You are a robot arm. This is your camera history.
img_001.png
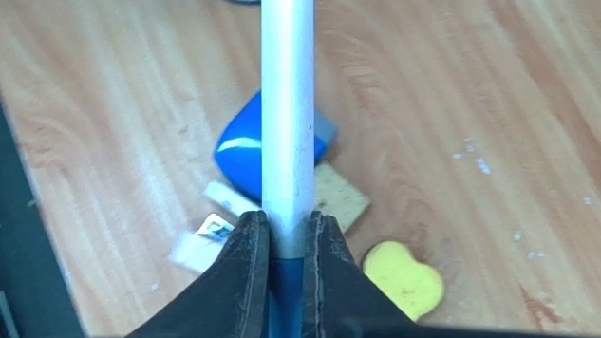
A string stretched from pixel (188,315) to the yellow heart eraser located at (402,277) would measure 208 mm.
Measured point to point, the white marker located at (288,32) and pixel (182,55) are 186 mm apart.
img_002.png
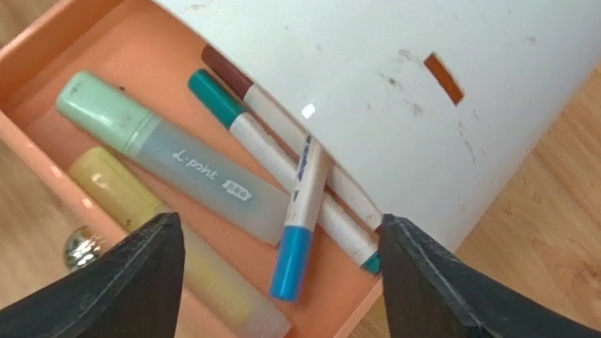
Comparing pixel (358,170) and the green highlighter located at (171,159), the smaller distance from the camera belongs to pixel (358,170).
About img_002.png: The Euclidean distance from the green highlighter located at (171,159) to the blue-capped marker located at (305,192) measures 59 mm.
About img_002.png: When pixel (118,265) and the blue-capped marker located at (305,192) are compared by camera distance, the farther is the blue-capped marker located at (305,192).
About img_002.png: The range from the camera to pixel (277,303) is 263 mm.
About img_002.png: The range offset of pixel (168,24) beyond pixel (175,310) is 162 mm.
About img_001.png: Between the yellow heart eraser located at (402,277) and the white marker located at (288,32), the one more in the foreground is the white marker.
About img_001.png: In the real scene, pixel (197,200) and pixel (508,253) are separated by 155 mm, point to point.
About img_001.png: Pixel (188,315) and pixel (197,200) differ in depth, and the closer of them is pixel (188,315).
